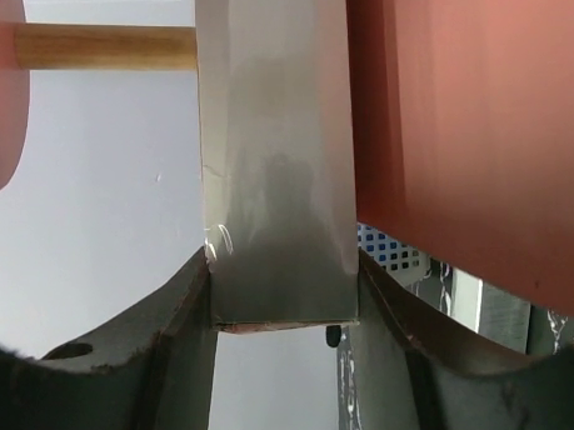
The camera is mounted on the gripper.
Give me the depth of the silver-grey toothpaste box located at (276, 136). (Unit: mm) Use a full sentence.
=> Measured from the camera, the silver-grey toothpaste box located at (276, 136) is 121 mm away.
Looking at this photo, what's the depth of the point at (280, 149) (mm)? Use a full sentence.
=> In this image, the depth of the point at (280, 149) is roughly 121 mm.
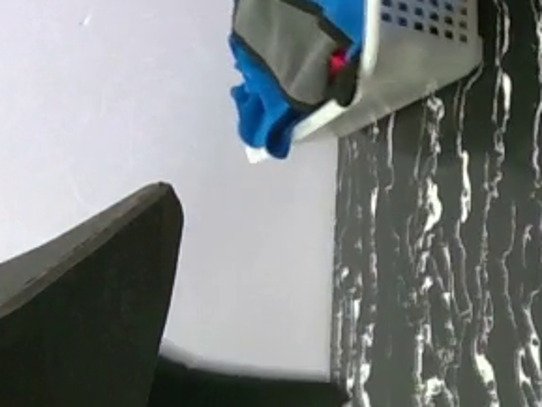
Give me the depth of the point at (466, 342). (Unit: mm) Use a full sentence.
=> Measured from the camera, the point at (466, 342) is 522 mm away.
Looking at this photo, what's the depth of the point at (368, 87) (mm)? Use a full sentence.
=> In this image, the depth of the point at (368, 87) is roughly 471 mm.
